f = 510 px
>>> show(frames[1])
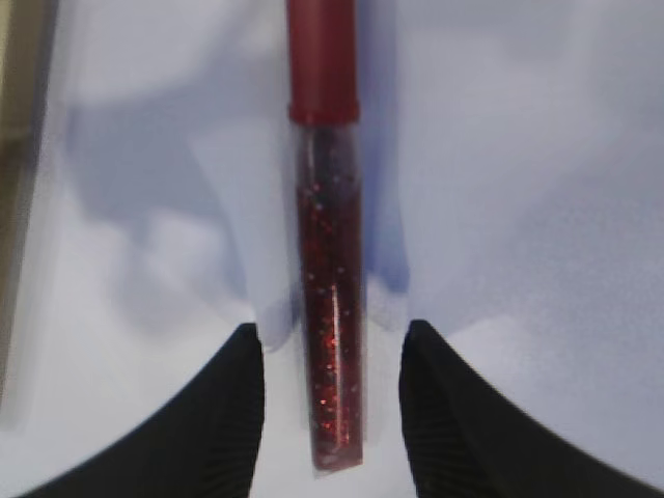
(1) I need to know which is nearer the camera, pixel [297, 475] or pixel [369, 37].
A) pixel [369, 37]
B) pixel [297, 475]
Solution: A) pixel [369, 37]
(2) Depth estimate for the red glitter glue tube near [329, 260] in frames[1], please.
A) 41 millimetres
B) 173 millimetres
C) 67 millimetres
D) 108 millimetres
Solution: D) 108 millimetres
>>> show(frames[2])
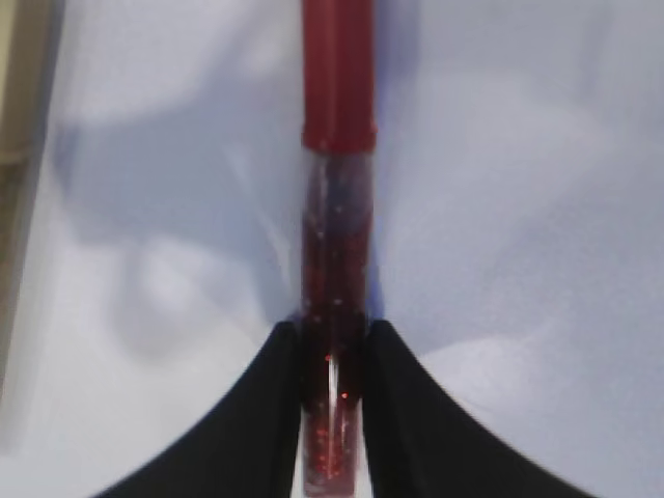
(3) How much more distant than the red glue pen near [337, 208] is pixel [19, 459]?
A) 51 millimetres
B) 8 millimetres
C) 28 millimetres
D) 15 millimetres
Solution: A) 51 millimetres
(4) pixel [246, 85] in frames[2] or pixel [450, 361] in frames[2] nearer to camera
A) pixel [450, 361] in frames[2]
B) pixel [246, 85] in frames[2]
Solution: B) pixel [246, 85] in frames[2]
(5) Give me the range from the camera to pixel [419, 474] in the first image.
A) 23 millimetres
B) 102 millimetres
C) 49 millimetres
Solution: B) 102 millimetres
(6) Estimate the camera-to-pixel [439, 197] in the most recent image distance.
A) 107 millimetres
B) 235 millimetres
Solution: A) 107 millimetres
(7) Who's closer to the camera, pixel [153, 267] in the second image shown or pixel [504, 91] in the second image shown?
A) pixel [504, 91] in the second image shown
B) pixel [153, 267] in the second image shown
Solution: A) pixel [504, 91] in the second image shown
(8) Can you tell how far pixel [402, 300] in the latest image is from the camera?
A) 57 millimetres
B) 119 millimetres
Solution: B) 119 millimetres
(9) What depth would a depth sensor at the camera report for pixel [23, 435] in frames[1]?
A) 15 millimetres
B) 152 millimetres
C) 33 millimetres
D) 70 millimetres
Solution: B) 152 millimetres
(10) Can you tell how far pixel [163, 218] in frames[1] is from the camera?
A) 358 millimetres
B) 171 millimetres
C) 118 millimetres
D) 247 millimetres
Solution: C) 118 millimetres
